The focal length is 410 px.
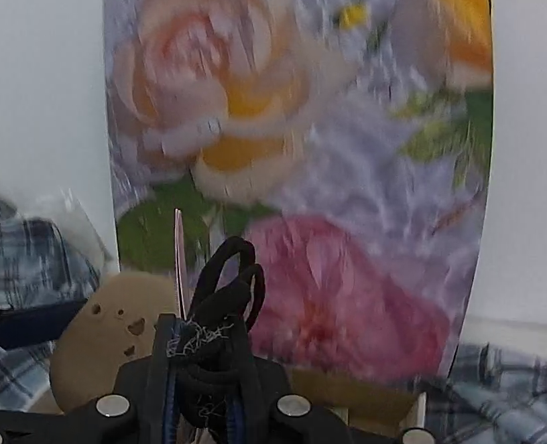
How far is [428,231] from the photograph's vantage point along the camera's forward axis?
24.6 centimetres

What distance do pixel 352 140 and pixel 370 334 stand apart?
0.132 metres

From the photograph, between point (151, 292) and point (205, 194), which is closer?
point (151, 292)

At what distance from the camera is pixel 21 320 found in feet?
0.532

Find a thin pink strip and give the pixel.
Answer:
(179,262)

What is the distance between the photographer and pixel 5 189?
480mm

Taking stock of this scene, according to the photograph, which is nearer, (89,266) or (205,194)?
(205,194)

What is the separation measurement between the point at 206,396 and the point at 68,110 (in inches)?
14.90

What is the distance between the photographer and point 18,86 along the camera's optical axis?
38.4 cm

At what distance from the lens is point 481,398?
0.230 m

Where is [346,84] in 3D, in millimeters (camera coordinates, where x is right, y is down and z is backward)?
(47, -84, -242)

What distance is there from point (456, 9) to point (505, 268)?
20.3 cm

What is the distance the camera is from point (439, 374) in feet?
0.865

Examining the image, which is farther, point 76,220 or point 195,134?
point 76,220

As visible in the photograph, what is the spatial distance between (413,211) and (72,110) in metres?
0.336

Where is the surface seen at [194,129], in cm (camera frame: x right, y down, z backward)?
(-5.7, -6.8, -29.3)

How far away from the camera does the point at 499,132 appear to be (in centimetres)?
25.6

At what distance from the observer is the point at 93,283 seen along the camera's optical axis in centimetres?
38.3
